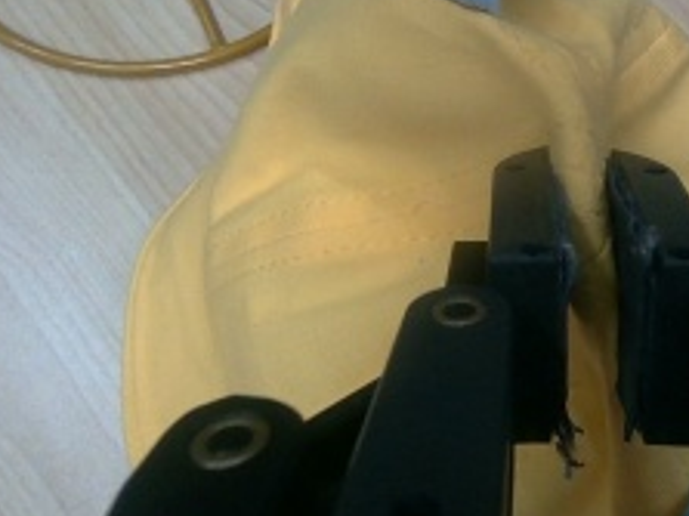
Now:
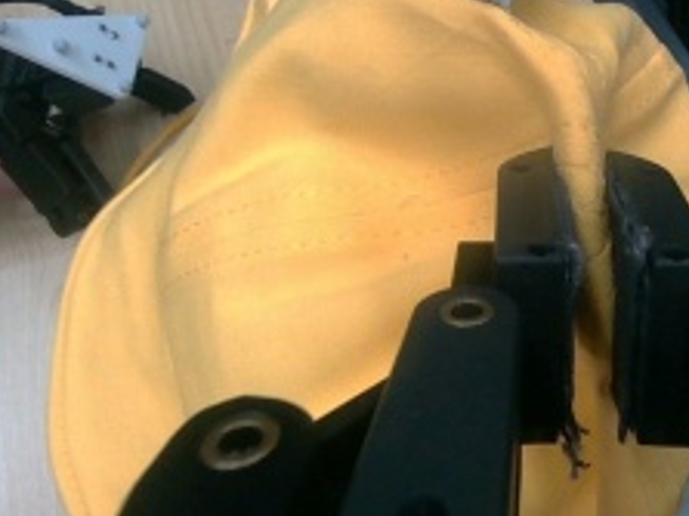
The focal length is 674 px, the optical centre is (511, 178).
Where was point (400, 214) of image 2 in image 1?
moved
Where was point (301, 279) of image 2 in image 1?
moved
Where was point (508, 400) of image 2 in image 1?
on the gripper
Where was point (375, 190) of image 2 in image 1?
moved
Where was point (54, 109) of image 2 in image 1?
out of view
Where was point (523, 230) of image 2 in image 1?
on the gripper
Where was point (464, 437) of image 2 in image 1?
on the gripper
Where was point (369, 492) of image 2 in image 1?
on the gripper
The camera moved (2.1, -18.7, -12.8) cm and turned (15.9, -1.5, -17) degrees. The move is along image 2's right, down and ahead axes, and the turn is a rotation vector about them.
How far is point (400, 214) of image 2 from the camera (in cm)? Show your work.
In image 1: it moved, so can't triangulate
Depth by eye ≈ 12.8 cm
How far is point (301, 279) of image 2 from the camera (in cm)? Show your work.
In image 1: it moved, so can't triangulate
Depth by eye ≈ 12.1 cm
